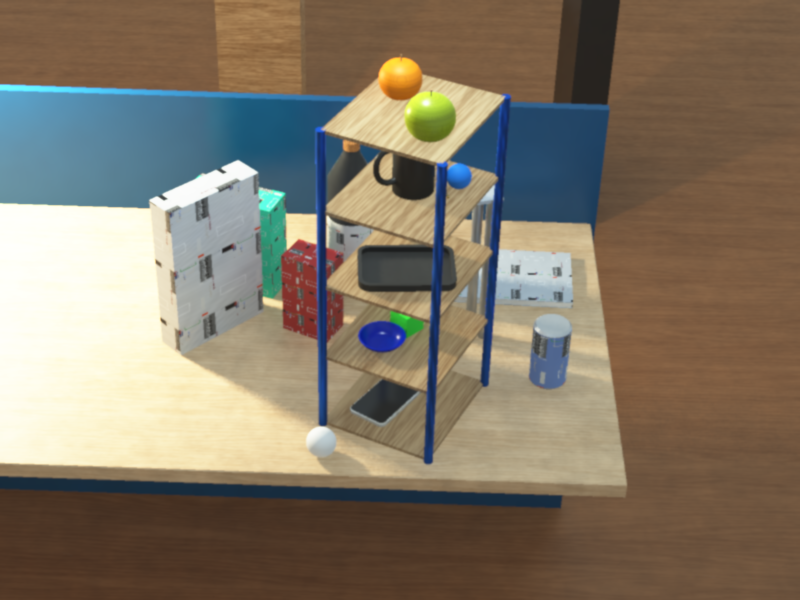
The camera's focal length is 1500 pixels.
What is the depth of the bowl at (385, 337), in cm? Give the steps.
Actual size ≈ 7.8 cm
Edges: (358, 337), (405, 337)
Size in pixels = 405 - 358 = 47 px
Depth = focal length * actual size / size in pixels = 1500 * 7.8 / 47 = 248.9 cm
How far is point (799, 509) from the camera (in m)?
3.546
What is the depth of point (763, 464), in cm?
366.9
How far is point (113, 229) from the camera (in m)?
2.993
